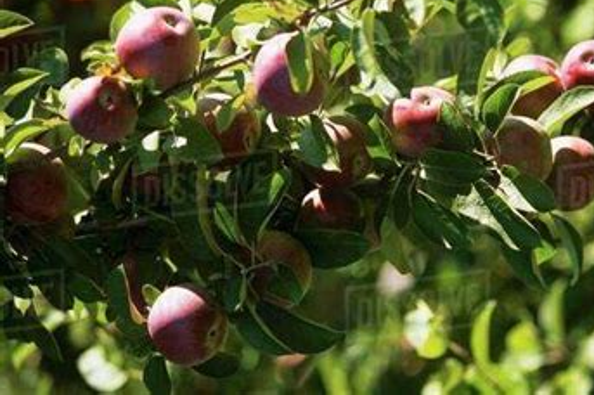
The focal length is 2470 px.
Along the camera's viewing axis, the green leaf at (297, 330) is 6.9 ft out.
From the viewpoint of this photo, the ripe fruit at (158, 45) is 6.8 ft away.
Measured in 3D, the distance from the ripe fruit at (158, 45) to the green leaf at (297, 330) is 0.9 ft.
